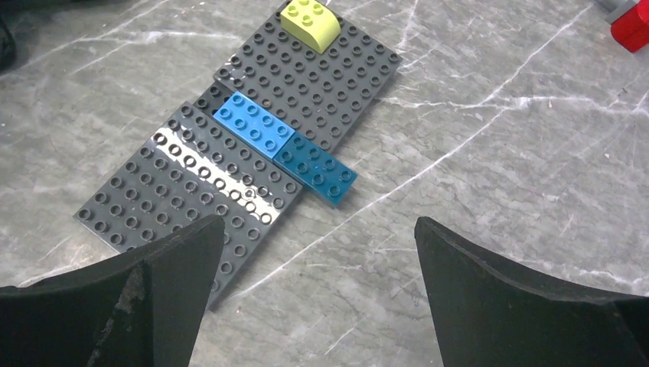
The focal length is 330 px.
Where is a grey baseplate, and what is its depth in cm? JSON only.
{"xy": [316, 89], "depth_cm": 30.4}
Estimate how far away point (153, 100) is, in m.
0.306
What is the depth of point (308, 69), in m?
0.308
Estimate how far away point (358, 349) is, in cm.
26.9
